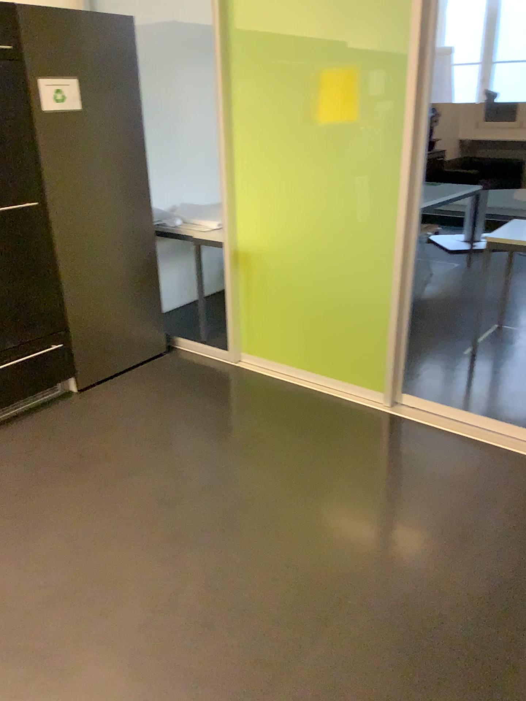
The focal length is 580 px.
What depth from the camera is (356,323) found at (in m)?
2.97

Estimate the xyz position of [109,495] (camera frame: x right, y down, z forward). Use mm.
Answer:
(-619, 621, 2359)

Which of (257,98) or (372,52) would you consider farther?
(257,98)

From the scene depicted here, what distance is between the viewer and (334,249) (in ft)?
9.53

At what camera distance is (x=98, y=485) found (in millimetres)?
2430

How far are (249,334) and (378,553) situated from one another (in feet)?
5.51

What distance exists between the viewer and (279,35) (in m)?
2.71

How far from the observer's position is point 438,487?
2.37 meters

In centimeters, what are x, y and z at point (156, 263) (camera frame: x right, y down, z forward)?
(-67, -51, 367)

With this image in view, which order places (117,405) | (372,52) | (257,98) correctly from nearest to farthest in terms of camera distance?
(372,52)
(257,98)
(117,405)

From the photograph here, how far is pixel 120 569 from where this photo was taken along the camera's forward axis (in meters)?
1.98

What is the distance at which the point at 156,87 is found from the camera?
161 inches

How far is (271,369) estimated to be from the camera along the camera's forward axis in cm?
339

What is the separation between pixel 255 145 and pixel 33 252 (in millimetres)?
1235

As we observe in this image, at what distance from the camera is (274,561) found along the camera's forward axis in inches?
78.7

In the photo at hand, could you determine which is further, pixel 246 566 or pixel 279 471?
pixel 279 471

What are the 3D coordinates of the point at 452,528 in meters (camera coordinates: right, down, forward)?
(0.70, 0.68, 2.13)

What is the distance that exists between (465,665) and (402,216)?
1786mm

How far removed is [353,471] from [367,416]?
19.2 inches

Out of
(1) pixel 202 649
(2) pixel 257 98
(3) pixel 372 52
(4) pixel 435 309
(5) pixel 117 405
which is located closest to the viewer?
(1) pixel 202 649

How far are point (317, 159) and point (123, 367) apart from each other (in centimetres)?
165

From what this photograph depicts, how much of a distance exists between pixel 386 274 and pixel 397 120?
676 mm

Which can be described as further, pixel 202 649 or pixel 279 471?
pixel 279 471
